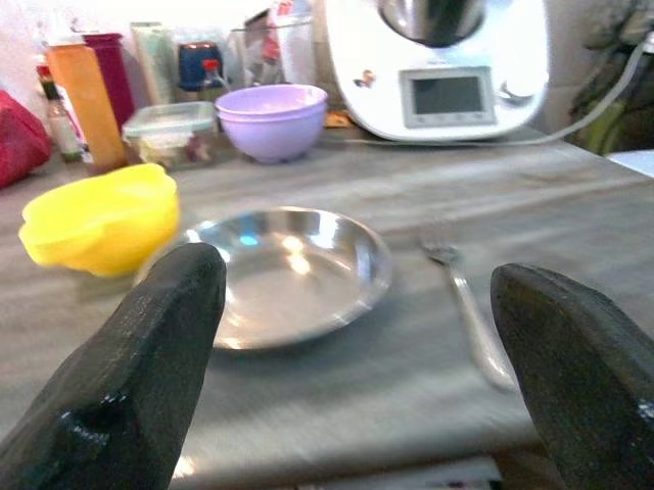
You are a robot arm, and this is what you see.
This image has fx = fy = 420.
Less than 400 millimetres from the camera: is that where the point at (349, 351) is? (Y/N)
Y
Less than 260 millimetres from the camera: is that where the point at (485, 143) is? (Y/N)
N
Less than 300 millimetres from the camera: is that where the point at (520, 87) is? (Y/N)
N
